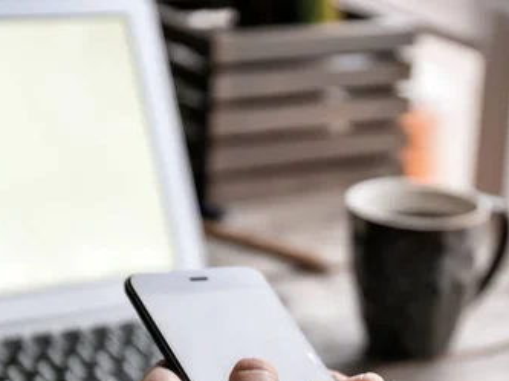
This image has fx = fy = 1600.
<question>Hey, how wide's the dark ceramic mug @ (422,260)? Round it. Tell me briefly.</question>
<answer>In reality, the dark ceramic mug @ (422,260) is 9 cm wide.</answer>
